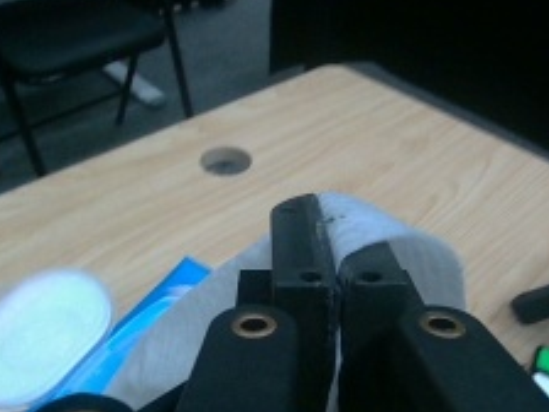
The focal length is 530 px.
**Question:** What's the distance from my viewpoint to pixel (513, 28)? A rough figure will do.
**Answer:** roughly 1031 millimeters

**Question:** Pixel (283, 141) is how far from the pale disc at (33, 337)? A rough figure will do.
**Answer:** roughly 337 millimeters

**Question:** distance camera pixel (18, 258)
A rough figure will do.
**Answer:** roughly 407 millimeters

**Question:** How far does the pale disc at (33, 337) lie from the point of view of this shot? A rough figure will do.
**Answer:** roughly 275 millimeters

